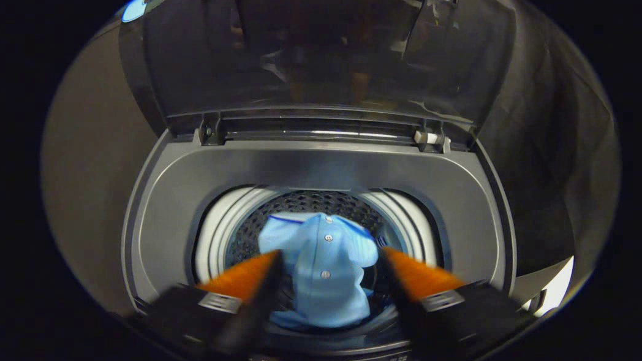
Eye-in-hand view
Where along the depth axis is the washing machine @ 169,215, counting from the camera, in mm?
178 mm

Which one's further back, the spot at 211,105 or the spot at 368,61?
The spot at 211,105

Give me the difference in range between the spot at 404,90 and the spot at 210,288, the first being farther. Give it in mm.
86 mm

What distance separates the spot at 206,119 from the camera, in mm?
191 mm

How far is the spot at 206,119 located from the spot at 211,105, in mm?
21 mm

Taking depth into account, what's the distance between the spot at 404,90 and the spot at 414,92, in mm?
11 mm

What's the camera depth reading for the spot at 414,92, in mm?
165 mm

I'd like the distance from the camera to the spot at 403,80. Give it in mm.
156 mm

